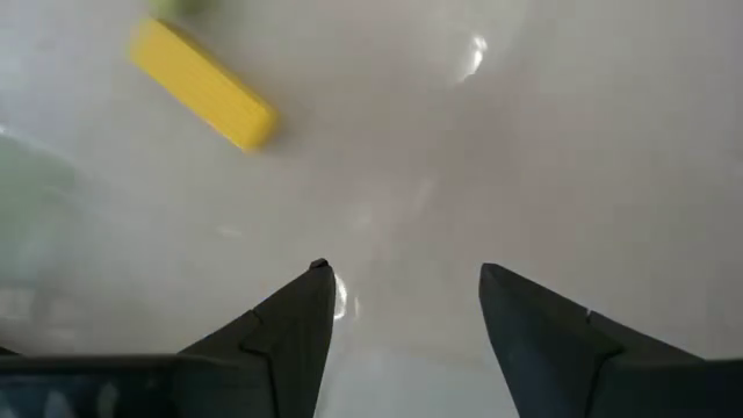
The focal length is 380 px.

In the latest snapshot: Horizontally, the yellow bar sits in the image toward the left.
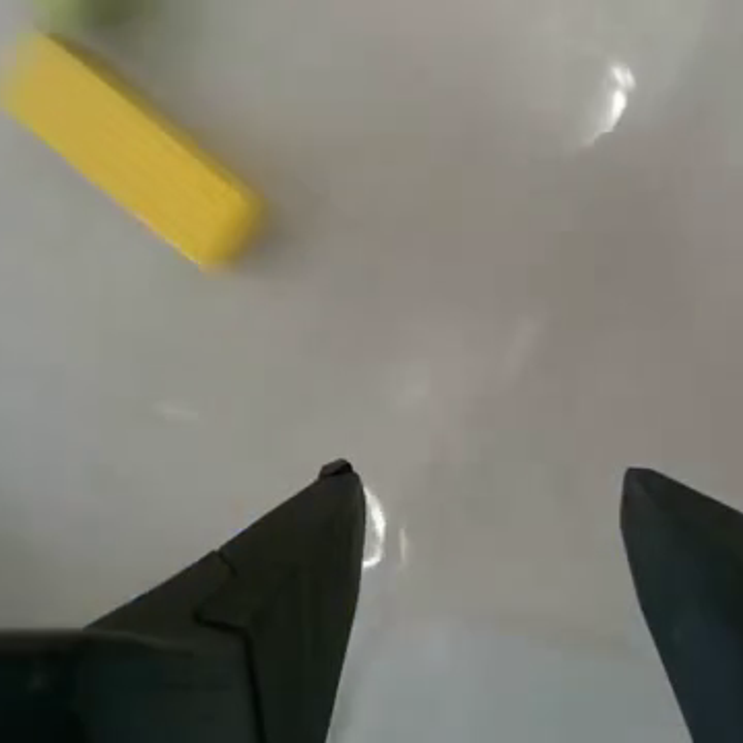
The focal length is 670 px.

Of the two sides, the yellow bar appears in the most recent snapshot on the left.
